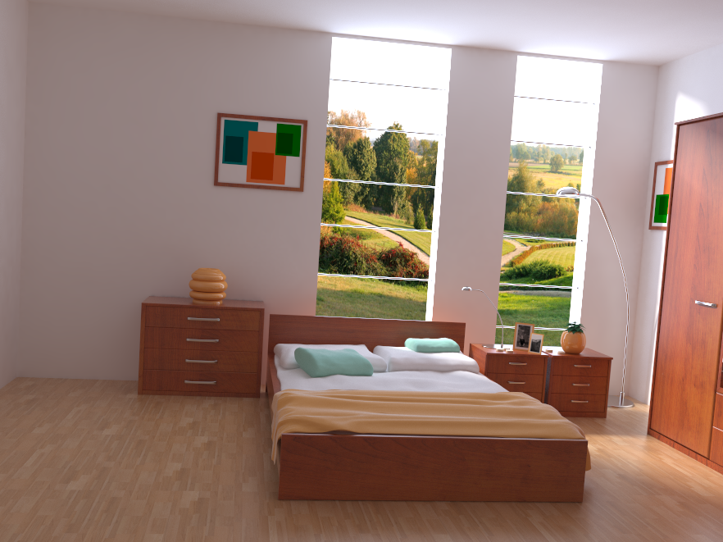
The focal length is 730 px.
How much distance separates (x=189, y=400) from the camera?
4777 millimetres

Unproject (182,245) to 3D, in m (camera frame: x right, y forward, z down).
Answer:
(-1.29, 5.21, -0.18)

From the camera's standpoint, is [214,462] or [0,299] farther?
[0,299]

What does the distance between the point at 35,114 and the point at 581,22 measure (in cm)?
369

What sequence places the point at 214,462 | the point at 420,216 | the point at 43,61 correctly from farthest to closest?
the point at 420,216 → the point at 43,61 → the point at 214,462

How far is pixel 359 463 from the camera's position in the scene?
3.24m

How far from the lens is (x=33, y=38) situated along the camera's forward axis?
4945mm

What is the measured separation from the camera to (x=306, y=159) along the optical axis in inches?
209

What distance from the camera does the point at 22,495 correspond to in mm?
3043

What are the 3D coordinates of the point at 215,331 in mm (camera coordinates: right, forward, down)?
(-983, 4889, 410)

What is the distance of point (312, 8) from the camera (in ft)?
15.4

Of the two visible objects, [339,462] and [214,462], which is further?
[214,462]

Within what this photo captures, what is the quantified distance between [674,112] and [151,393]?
14.0ft

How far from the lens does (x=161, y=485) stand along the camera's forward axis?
3.27m

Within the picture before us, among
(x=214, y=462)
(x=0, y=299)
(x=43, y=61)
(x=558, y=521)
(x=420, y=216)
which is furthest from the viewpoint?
(x=420, y=216)

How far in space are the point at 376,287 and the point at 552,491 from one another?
4347mm

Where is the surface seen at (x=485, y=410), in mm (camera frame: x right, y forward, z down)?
(628, 3686, 705)

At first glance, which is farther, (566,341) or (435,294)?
(435,294)

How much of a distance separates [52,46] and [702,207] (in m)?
4.34

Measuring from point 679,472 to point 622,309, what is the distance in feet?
6.57

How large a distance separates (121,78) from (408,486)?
11.4 ft

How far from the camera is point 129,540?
2.70 meters

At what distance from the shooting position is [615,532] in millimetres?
3100
